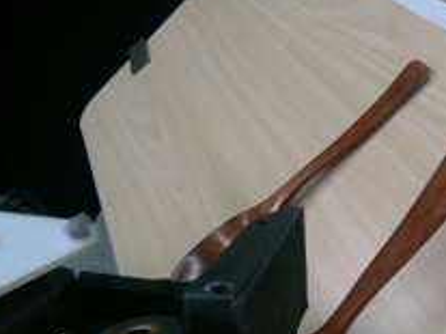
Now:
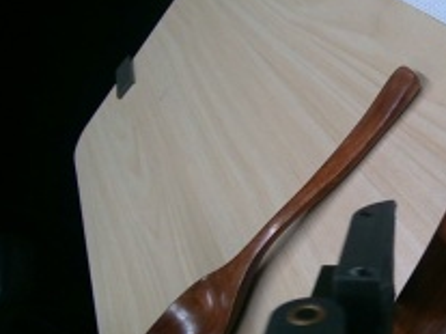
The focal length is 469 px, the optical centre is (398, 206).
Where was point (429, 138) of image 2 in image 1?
[435, 113]
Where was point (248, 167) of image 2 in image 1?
[274, 133]
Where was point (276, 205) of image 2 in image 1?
[302, 162]
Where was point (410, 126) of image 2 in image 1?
[419, 103]
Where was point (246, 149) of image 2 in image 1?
[272, 119]
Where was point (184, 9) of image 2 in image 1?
[203, 2]
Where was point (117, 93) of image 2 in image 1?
[131, 70]
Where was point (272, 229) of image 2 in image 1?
[303, 176]
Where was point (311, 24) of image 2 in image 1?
[333, 24]
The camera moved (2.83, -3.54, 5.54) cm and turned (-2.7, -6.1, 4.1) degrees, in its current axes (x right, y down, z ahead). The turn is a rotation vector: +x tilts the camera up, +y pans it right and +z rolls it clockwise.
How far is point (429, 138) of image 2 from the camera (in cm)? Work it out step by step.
In image 1: (435, 113)
Lens distortion: small
Corrected for the turn = (435, 113) rotated by (2.7, 6.1, -4.1) degrees = (479, 84)
Disparity in y = 84 - 138 = -54 px
Pixels from centre = 84 - 206 = -122 px
Depth = (focal length * move down - pixels from centre * move ahead) / disparity = (469 * (-3.54) - (-122) * 5.54) / (-54) = (-1660.26 - (-675.88)) / (-54) = -984.38 / (-54) = 18.2 cm
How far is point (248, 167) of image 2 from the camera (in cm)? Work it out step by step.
In image 1: (274, 133)
Lens distortion: small
Corrected for the turn = (274, 133) rotated by (2.7, 6.1, -4.1) degrees = (320, 119)
Disparity in x = 320 - 248 = 72 px
Pixels from centre = 320 - 398 = -78 px
Depth = (focal length * move right - pixels from centre * move ahead) / disparity = (469 * 2.83 - (-78) * 5.54) / 72 = (1327.27 - (-432.12)) / 72 = 1759.39 / 72 = 24.4 cm
